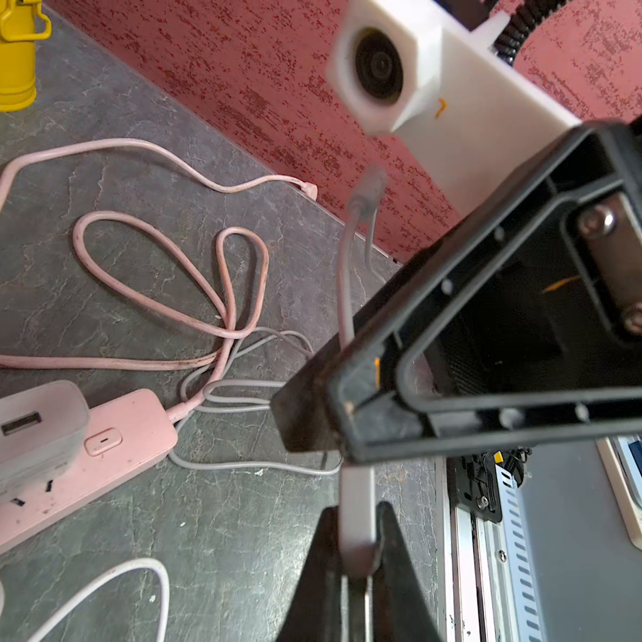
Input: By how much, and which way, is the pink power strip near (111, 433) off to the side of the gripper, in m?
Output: 0.147 metres left
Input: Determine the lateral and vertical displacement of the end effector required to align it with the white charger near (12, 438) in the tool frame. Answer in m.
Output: 0.141 metres left, then 0.020 metres down
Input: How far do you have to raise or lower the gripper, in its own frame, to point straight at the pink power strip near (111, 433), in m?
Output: 0.068 metres down
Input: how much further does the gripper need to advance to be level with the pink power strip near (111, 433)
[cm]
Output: Roughly 10.3 centimetres
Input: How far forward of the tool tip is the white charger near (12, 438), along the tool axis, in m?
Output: Roughly 0.049 metres
